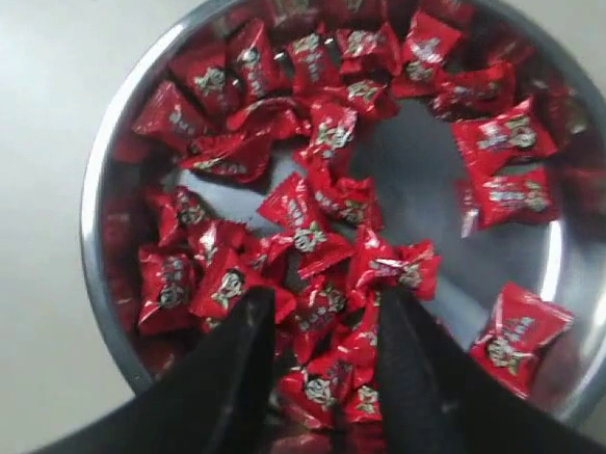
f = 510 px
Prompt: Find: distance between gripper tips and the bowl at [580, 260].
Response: ~0.16 m

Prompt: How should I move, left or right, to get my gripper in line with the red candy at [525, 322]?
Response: right

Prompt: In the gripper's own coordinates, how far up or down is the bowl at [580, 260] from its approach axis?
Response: 0.04 m down

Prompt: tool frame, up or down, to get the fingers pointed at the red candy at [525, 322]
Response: down

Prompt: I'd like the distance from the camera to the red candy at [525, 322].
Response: ~0.22 m

